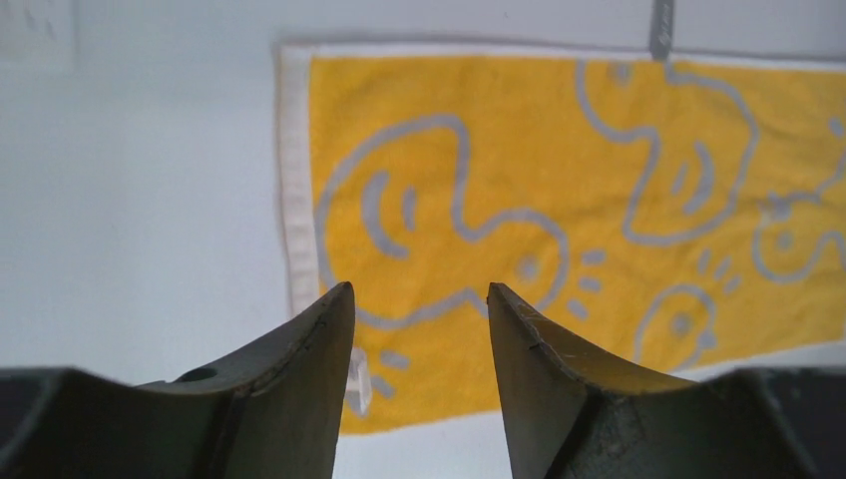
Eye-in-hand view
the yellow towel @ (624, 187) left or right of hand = right
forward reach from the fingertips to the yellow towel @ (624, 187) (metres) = 0.135
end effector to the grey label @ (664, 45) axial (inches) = 7.8
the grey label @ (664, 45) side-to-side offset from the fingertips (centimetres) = right by 16.2
